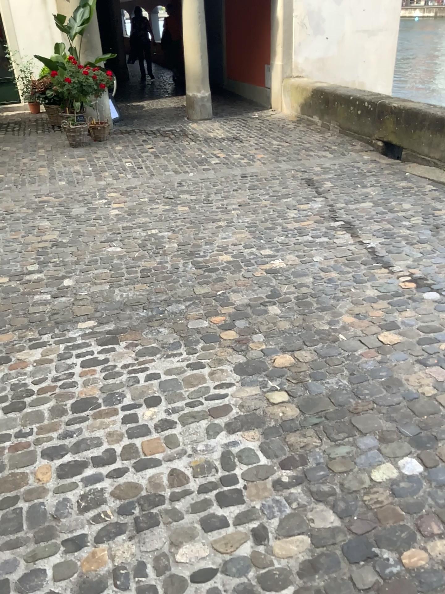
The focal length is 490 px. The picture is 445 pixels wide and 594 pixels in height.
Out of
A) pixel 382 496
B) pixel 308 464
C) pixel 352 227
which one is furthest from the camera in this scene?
pixel 352 227

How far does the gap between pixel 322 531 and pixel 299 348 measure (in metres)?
1.07

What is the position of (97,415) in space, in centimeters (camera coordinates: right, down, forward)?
(-54, 54, 214)

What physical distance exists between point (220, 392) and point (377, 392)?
0.73 metres

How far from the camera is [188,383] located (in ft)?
7.68

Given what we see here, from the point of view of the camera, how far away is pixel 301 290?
3.14m

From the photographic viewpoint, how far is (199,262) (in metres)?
3.53

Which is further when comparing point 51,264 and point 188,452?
point 51,264

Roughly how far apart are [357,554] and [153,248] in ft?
8.72

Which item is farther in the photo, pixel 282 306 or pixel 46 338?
pixel 282 306

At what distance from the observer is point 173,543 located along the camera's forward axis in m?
1.61

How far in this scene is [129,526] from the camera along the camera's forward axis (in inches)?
65.7

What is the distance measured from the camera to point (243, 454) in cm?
194

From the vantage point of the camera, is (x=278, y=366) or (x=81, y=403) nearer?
(x=81, y=403)

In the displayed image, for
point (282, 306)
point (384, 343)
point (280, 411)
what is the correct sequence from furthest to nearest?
1. point (282, 306)
2. point (384, 343)
3. point (280, 411)

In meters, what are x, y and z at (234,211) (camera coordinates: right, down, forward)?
(0.12, -0.73, 4.49)

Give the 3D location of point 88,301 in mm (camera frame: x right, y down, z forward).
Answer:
(-826, 69, 3041)

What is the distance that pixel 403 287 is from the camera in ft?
10.4

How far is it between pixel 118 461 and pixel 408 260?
2555mm

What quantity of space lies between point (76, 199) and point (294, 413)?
3.49 meters

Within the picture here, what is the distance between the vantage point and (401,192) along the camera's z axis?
16.3ft

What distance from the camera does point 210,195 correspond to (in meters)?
4.89

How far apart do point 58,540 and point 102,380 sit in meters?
0.84
